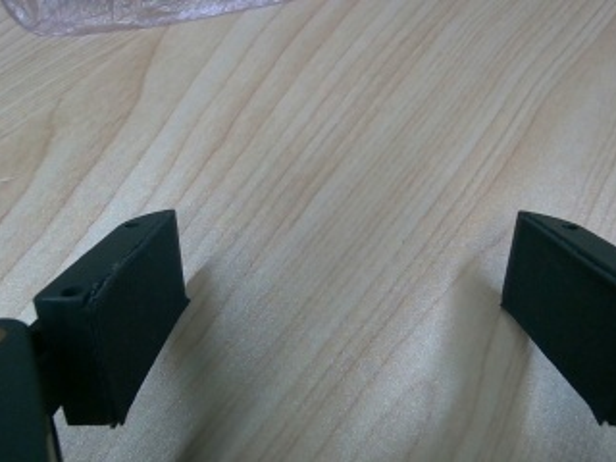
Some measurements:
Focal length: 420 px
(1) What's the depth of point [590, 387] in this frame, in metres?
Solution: Somewhere near 0.07 metres.
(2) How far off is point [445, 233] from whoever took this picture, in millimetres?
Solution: 109 millimetres, roughly.
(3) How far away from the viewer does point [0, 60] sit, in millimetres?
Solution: It's 137 millimetres away.
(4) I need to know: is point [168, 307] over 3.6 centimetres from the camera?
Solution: Yes.
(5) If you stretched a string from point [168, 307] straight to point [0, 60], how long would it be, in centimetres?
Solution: Looks like 12 centimetres.
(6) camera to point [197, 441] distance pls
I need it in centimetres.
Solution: Point [197, 441] sits about 9 centimetres away.
